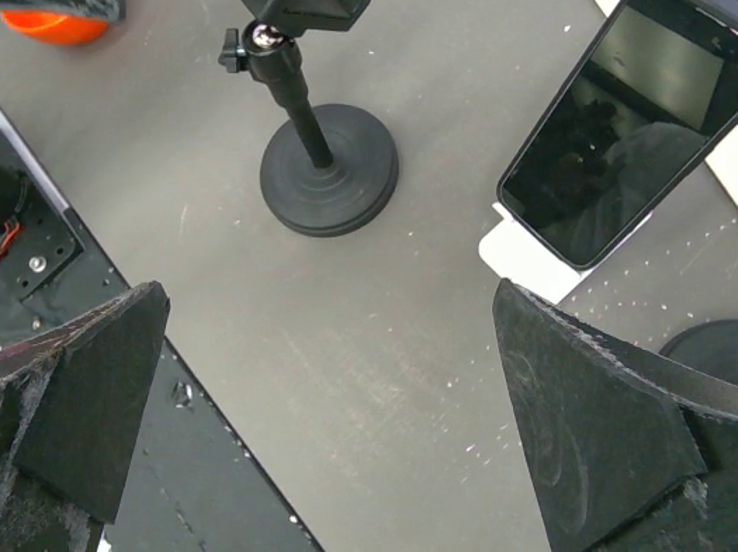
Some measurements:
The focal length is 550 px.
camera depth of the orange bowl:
50.6 cm
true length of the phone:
14.7 cm
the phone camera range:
25.0 cm
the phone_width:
7.5 cm
